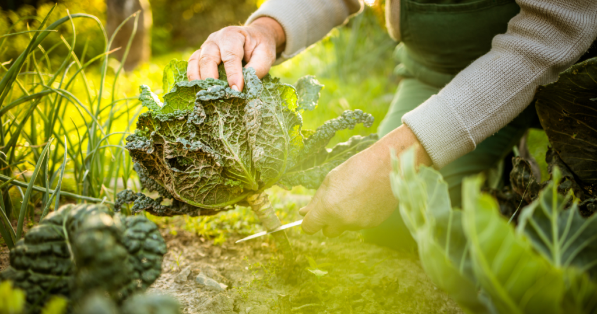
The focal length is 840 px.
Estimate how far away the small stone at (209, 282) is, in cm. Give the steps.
Edges: (197, 275), (225, 290)
Actual size ≈ 3.8 cm
Size in pixels = √((225 − 197)² + (290 − 275)²) = 32 px
Depth = focal length × actual size / size in pixels = 840 × 3.8 / 32 = 99.8 cm
